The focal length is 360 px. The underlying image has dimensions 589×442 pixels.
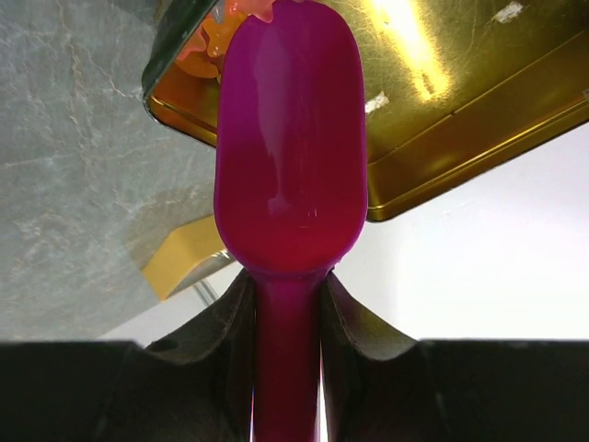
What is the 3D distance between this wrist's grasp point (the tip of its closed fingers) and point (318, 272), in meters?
0.03

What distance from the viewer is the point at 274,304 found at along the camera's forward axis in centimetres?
12.7

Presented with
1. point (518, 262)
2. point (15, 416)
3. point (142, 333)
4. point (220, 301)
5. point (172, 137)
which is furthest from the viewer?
point (142, 333)

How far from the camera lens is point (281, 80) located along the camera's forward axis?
0.13 meters

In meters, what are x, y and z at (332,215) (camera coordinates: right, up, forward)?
(0.014, 0.002, 0.125)

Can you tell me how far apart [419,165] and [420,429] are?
24.1cm

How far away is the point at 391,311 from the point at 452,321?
0.10 m

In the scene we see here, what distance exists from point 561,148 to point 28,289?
61.0 cm

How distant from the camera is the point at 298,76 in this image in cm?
12.7

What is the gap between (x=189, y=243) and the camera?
42.9cm

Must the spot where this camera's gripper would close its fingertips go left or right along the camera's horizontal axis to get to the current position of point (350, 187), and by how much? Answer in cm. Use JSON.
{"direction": "right", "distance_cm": 2.2}

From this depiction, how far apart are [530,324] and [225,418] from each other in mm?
604

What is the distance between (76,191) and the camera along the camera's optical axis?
23.7 cm

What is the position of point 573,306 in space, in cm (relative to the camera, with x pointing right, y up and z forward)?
(39.0, -11.7, 49.4)

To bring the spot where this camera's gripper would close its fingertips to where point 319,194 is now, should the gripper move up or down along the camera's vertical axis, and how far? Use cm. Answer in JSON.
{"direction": "up", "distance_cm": 3.0}

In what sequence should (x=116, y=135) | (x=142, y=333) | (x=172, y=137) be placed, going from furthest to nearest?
(x=142, y=333), (x=172, y=137), (x=116, y=135)

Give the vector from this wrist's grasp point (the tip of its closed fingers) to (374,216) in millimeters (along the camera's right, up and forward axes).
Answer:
(63, 25, 123)

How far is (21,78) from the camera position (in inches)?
5.75

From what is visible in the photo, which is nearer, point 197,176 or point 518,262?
point 197,176

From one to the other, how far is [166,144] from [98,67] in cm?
9.4

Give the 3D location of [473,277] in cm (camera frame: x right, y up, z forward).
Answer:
(28.1, -8.7, 55.6)

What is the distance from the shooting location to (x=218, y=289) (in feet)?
2.92

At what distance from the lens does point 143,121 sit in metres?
0.22

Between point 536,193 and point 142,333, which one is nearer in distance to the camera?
point 536,193

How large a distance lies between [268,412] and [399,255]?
52.3 centimetres

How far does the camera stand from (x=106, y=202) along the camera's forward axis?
27.4cm

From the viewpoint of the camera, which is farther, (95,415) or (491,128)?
(491,128)
